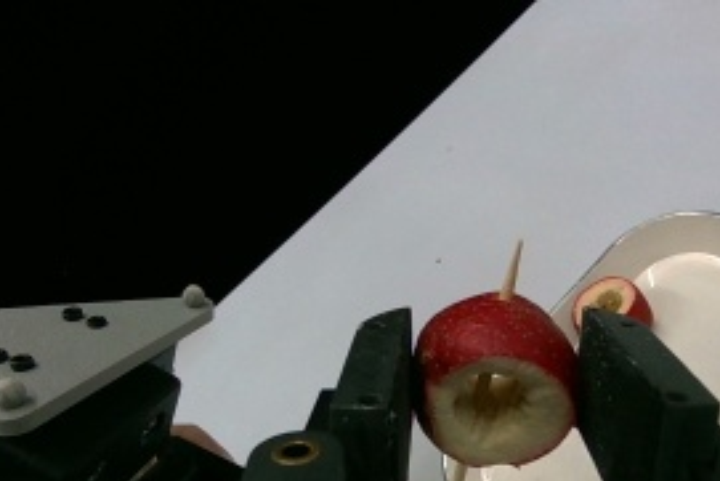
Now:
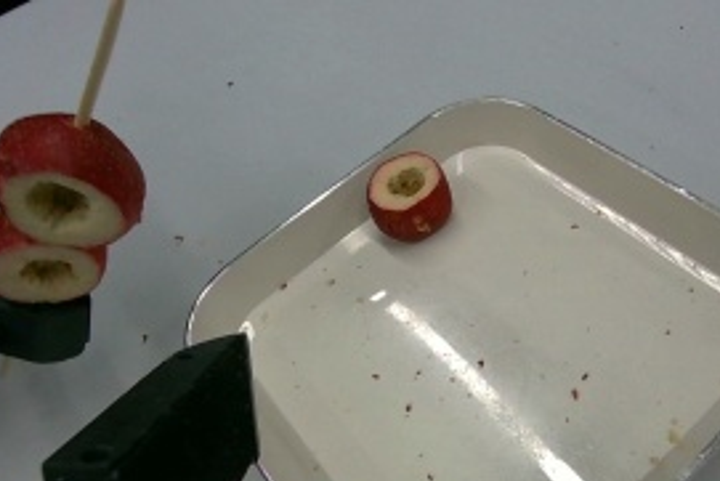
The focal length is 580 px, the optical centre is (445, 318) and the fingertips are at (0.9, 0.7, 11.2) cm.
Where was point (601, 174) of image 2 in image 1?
out of view
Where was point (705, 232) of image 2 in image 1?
out of view
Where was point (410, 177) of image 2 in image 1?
[608, 299]
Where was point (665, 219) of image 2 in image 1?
out of view
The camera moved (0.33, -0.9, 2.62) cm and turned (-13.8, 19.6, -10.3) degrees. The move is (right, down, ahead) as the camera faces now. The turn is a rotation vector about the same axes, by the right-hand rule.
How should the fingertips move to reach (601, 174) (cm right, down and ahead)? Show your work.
Same point in image 1: out of view, so can't triangulate
Depth ≈ 19.9 cm
Right of the camera = (x - centre x) × depth / focal length = (601 - 445) × 19.9 / 580 = 5.4 cm
Down from the camera = (y - centre y) × depth / focal length = (174 - 318) × 19.9 / 580 = -4.9 cm
Offset = (right, down, depth) - fingertips = (5.4, -4.9, 19.9) - (0.9, 0.7, 11.2) = (4.5, -5.6, 8.7) cm
Would the fingertips close on that exact spot? no
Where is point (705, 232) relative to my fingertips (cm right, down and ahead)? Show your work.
Same point in image 1: out of view, so can't triangulate
Depth ≈ 17.8 cm
Right of the camera = (x - centre x) × depth / focal length = (705 - 445) × 17.8 / 580 = 8.0 cm
Down from the camera = (y - centre y) × depth / focal length = (232 - 318) × 17.8 / 580 = -2.6 cm
Offset = (right, down, depth) - fingertips = (8.0, -2.6, 17.8) - (0.9, 0.7, 11.2) = (7.1, -3.3, 6.6) cm
Would the fingertips close on that exact spot? no
